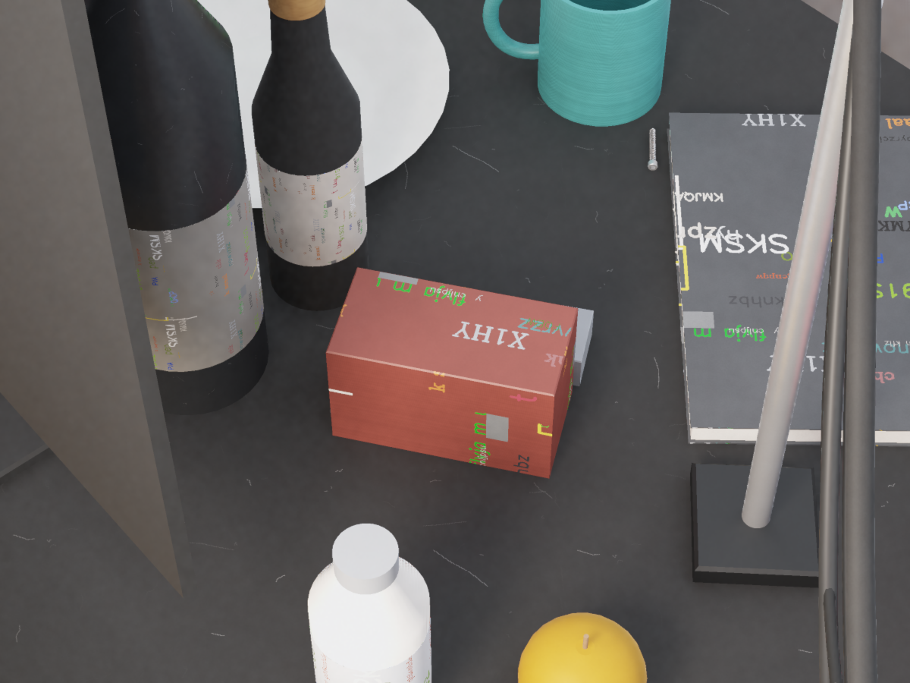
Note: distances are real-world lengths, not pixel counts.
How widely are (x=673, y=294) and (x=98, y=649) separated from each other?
0.40 metres

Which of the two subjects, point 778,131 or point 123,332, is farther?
point 778,131

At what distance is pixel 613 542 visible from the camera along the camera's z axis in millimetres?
1063

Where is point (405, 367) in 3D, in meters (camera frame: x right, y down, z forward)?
(-0.026, 0.014, 1.043)

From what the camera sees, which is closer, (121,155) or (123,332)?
(123,332)

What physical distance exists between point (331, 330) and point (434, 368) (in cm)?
13.3

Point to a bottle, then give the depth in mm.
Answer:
[369, 613], 898 mm

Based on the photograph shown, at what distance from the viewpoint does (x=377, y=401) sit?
1073mm

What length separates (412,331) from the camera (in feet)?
3.47

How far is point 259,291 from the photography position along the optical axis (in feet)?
3.59

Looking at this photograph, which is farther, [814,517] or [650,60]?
[650,60]

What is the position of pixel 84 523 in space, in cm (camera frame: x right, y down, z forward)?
(-20.2, 9.9, 107.2)

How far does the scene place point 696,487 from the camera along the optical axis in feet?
3.50

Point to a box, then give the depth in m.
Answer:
(452,371), 1.041 m

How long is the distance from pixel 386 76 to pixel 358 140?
0.680 feet

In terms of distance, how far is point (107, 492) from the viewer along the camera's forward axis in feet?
2.98

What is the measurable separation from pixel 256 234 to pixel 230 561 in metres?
0.24

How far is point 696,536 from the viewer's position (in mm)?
1048

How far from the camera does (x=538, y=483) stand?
1088 mm
